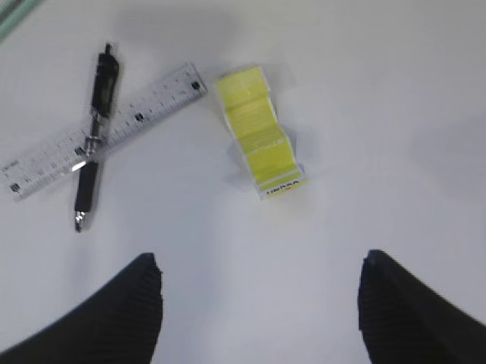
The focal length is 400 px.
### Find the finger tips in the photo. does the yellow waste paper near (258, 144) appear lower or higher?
Higher.

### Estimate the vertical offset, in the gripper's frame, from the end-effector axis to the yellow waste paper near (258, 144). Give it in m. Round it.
Down by 0.03 m.

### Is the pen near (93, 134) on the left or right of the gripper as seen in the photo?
Left.

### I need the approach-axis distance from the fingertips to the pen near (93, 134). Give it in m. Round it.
Approximately 0.19 m.

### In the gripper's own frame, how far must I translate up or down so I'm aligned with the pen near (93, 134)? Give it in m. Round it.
Down by 0.02 m.

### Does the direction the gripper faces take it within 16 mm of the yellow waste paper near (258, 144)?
No.

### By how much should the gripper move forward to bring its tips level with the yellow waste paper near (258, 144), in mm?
Approximately 188 mm.

